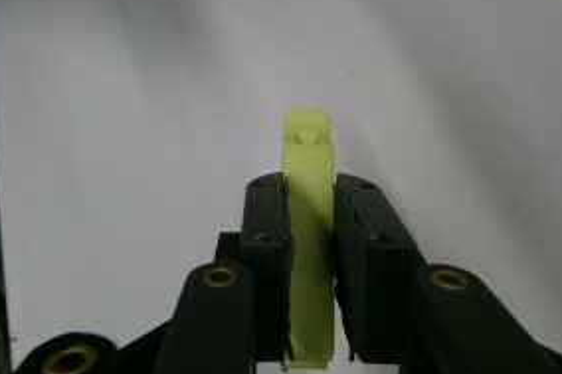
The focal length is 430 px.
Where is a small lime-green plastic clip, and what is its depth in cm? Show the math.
Position in the image: (309, 151)
Edges: (308, 109), (308, 367)
Size in pixels = 367 - 109 = 258 px
Physical size ≈ 5.6 cm
Depth = focal length · physical size / size in pixels = 430 · 5.6 / 258 = 9.3 cm
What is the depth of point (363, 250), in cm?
7.4
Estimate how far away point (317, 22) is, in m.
0.21
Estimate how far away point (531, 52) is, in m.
0.18
